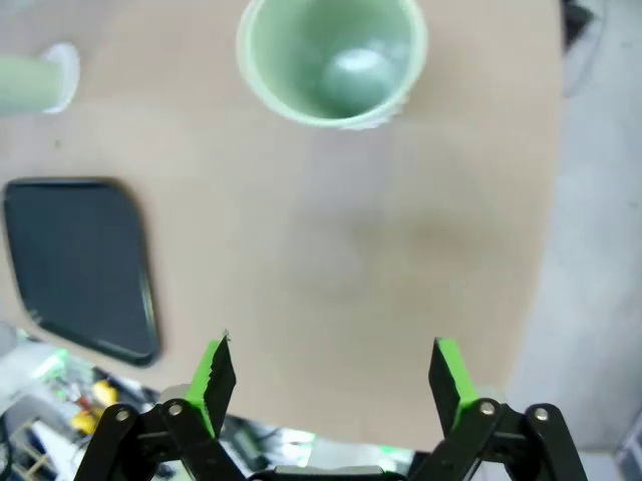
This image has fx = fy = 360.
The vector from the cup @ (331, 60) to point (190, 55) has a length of 15cm.
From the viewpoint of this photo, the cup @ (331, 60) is 29cm away.
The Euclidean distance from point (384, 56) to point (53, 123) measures 44cm.
